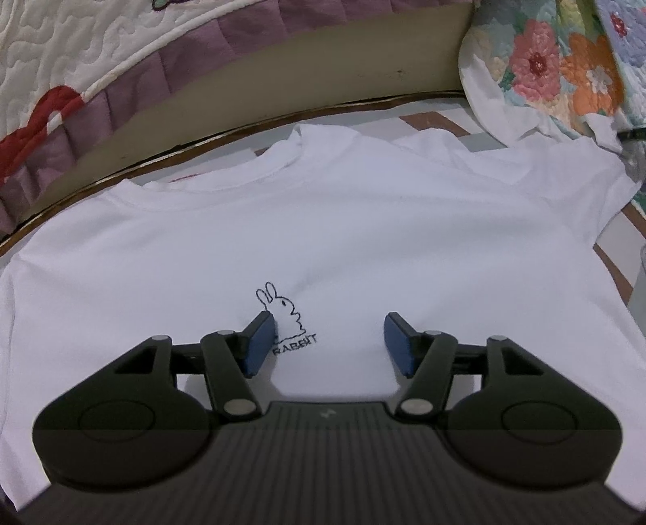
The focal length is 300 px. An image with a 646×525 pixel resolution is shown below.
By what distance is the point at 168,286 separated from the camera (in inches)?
7.07

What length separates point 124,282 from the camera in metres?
0.18

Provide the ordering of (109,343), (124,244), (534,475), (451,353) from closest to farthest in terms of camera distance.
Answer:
(534,475) → (451,353) → (109,343) → (124,244)

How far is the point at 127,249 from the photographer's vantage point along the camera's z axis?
0.20 metres

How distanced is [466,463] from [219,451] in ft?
0.15

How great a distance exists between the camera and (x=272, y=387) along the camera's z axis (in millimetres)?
144

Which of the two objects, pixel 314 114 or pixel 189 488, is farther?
pixel 314 114

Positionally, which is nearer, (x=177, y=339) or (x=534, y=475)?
(x=534, y=475)

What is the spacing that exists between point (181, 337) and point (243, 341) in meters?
0.07

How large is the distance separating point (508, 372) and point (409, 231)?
0.429 feet

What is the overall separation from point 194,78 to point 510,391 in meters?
0.29

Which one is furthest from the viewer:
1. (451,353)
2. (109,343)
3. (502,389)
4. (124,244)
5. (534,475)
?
(124,244)

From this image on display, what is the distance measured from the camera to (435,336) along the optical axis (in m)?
0.10

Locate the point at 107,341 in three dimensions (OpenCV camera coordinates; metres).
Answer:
(-0.139, 0.053, 0.152)

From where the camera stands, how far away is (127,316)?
0.17 m

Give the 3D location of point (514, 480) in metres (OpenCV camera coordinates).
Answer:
(0.034, 0.040, 0.035)

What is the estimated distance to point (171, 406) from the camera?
5.8 cm

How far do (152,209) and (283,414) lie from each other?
0.731 feet

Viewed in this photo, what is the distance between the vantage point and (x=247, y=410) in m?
0.06

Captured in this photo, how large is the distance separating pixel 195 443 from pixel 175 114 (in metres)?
0.28

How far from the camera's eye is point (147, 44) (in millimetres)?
174

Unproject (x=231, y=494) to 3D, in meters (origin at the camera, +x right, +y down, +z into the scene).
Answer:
(-0.015, 0.039, 0.037)

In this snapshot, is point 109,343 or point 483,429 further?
point 109,343
